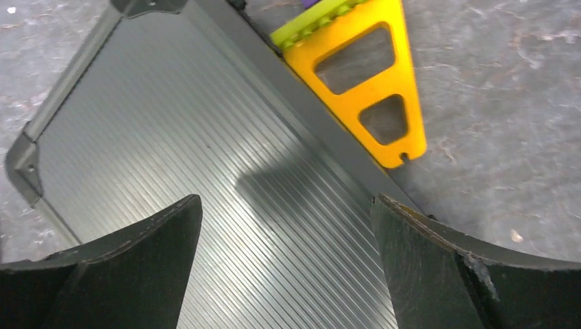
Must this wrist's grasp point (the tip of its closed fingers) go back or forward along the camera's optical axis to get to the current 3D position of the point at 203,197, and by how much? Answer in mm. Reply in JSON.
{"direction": "forward", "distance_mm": 31}

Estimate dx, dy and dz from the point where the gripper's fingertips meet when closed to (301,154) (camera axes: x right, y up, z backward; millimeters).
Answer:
(9, 23, -13)

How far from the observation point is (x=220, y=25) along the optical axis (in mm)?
163

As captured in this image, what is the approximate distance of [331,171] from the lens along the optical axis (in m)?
0.160

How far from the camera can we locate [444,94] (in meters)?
0.228

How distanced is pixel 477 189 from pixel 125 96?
0.263 metres

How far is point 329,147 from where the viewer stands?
0.160m

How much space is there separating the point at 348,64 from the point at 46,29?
0.317 metres

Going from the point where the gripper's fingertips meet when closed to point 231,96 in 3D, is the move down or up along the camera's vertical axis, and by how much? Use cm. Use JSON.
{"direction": "up", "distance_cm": 5.6}

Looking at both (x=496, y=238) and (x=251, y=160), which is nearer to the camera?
(x=251, y=160)

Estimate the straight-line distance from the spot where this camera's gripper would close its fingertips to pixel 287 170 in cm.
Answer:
2.2

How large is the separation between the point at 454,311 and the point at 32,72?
430mm

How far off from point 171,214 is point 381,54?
0.201m

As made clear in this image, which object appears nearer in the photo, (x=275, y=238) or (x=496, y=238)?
(x=275, y=238)

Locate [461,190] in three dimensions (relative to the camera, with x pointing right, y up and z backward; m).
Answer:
(0.137, -0.020, -0.235)

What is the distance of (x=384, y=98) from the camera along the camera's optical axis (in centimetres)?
22.8

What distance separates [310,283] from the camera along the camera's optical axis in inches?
6.75

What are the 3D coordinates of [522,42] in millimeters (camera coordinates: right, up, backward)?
(169, 89, -212)

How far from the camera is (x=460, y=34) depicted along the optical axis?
0.723ft

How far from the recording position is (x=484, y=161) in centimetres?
22.8

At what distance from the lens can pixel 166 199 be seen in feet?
0.614

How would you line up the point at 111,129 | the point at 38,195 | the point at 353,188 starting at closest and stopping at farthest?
1. the point at 353,188
2. the point at 111,129
3. the point at 38,195

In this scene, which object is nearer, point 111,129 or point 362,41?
point 111,129

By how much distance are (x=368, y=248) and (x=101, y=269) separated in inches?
5.06

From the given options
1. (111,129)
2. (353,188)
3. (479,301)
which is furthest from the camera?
(111,129)

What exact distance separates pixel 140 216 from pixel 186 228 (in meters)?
0.086

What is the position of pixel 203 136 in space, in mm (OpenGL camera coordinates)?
(-50, 17, -175)
